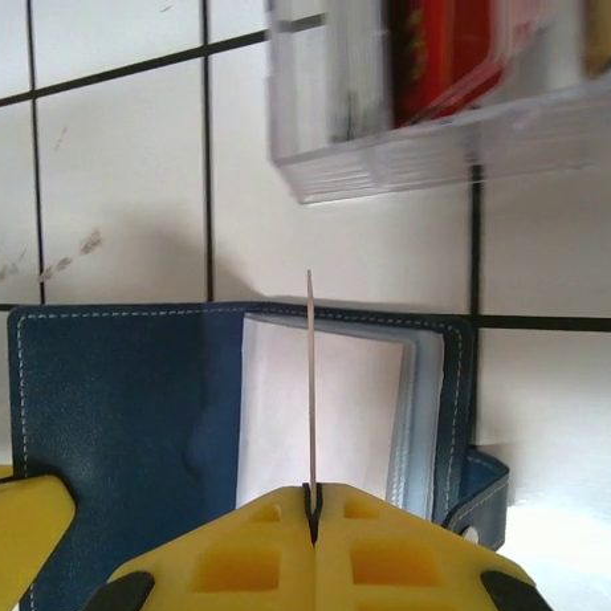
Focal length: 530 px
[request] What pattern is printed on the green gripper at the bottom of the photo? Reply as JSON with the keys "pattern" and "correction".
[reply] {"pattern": null, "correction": "The gripper at the bottom is yellow, not green, and no printed pattern is visible on it."}
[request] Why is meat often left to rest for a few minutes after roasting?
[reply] Resting lets the juices settle back through the meat, so less runs out when it is carved.
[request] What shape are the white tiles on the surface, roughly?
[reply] Square or rectangular
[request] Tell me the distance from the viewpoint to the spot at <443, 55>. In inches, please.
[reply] About 4.4 inches
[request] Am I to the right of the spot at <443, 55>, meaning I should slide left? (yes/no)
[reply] No
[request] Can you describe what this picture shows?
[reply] A yellow gripper with a thin pointed rod is held above an open, stitched case lying on white tiles, with a clear plastic container holding a few items near the top.
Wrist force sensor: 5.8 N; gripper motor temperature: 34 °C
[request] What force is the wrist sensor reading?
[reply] The wrist force sensor reads 5.8 N.
